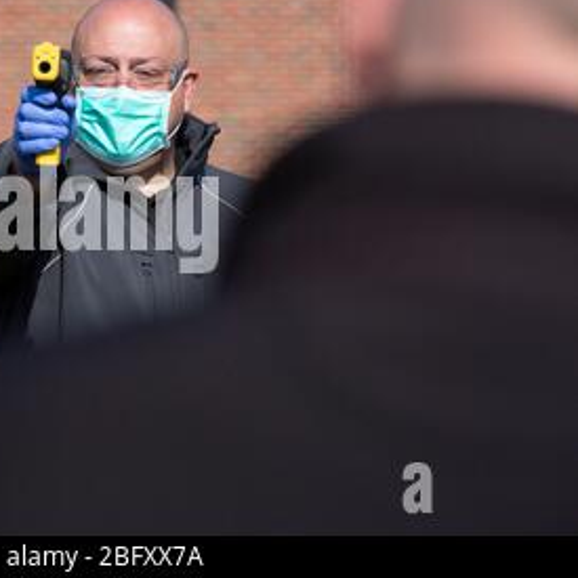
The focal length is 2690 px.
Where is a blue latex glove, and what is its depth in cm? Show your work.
Position in the image: (40, 125)
Endpoints: (22, 173), (55, 93)
Size in pixels = √((55 - 22)² + (173 - 93)²) = 87 px
Physical size ≈ 11.0 cm
Distance = focal length × physical size / size in pixels = 2690 × 11.0 / 87 = 340.1 cm
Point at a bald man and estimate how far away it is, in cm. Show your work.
Position in the image: (101, 190)
Endpoints: (34, 341), (177, 17)
Size in pixels = √((177 - 34)² + (341 - 17)²) = 354 px
Physical size ≈ 48.4 cm
Distance = focal length × physical size / size in pixels = 2690 × 48.4 / 354 = 367.8 cm
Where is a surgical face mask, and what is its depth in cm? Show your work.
Position in the image: (122, 122)
Endpoints: (76, 125), (175, 129)
Size in pixels = √((175 - 76)² + (129 - 125)²) = 99 px
Physical size ≈ 14.0 cm
Distance = focal length × physical size / size in pixels = 2690 × 14.0 / 99 = 380.4 cm
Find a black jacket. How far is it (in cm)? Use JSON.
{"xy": [83, 272], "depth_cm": 361.0}
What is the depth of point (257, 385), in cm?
176.7
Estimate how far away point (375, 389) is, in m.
1.75
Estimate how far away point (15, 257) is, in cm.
354.7
